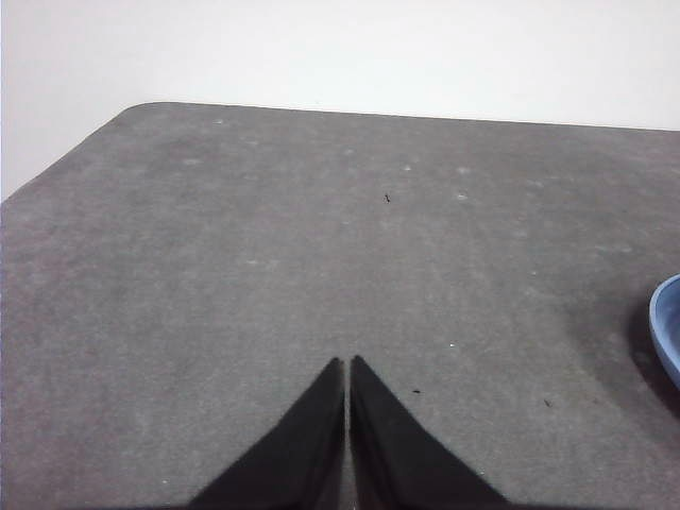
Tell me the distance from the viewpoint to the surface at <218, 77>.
66.4 centimeters
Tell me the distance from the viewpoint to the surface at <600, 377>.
28.9 centimeters
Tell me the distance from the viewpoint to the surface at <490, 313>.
33.2 centimeters
